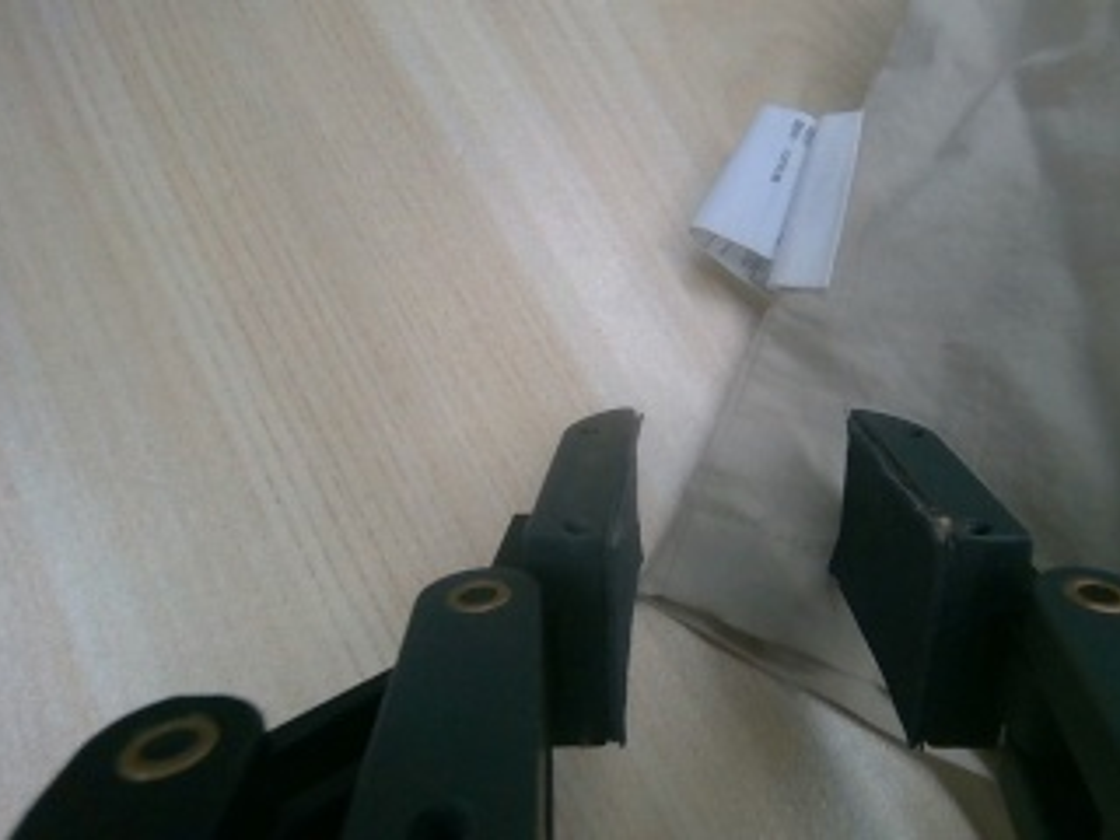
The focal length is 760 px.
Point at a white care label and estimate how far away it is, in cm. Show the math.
Position in the image: (768, 222)
Edges: (719, 183), (846, 207)
Size in the image = √((846 - 719)² + (207 - 183)²) = 129 px
Physical size ≈ 2.2 cm
Distance = focal length × physical size / size in the image = 760 × 2.2 / 129 = 13.0 cm
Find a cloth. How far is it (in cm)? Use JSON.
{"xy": [1118, 302], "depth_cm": 9.6}
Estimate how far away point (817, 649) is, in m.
0.113
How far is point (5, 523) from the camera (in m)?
0.109
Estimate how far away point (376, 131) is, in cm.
13.6
